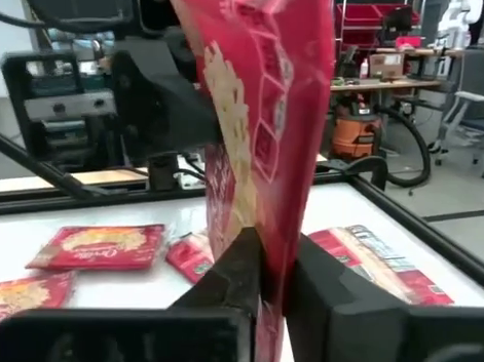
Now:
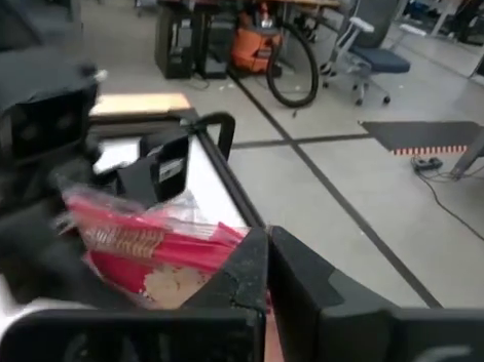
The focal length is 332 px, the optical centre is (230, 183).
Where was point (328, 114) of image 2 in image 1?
[450, 190]
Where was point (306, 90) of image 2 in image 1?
[418, 169]
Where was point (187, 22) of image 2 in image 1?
hidden
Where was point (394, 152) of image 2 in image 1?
out of view
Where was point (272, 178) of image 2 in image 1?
hidden
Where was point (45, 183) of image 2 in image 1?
moved
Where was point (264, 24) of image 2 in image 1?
[362, 111]
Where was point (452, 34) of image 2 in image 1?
out of view
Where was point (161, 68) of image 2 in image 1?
hidden
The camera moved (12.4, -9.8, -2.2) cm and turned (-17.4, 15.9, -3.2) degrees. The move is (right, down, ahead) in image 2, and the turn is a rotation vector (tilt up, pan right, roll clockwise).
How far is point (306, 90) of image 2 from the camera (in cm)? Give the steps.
Match in image 1: (418, 169)
Lens distortion: small
Corrected for the turn = (418, 169) rotated by (17.4, -15.9, 3.2) degrees = (320, 78)
Shift in x = 320 - 306 = 14 px
Pixels from centre = 320 - 230 = 90 px
Depth = (focal length * move right - pixels from centre * move ahead) / shift = (332 * 12.4 - 90 * (-2.2)) / 14 = (4116.8 - (-198)) / 14 = 4314.8 / 14 = 308.2 cm
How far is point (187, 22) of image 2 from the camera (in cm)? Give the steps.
Match in image 1: hidden, so can't triangulate
Depth: about 258.7 cm
